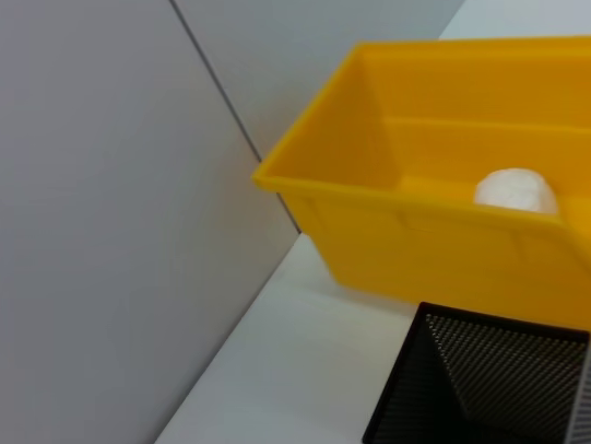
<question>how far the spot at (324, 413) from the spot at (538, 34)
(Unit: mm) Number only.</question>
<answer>397</answer>
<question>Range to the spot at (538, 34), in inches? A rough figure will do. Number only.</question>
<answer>24</answer>
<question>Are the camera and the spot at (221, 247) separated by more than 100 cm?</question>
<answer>No</answer>
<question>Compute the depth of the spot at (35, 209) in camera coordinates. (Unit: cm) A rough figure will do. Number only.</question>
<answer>35</answer>
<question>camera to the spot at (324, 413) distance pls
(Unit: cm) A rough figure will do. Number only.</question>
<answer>41</answer>
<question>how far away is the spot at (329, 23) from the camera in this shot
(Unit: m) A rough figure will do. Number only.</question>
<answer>0.52</answer>
